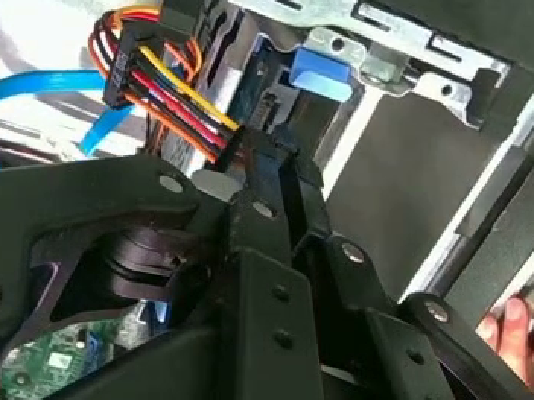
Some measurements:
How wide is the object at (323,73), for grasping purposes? 1.1 centimeters
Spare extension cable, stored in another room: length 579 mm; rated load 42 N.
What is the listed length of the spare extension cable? 579 mm
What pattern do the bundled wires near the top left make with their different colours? Multicoloured parallel stripes
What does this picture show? A black robotic gripper is reaching into the inside of an open computer-like metal case with cables and a circuit board, while a person's fingers show at the right edge.
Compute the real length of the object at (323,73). 1.7 centimeters
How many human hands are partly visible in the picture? One
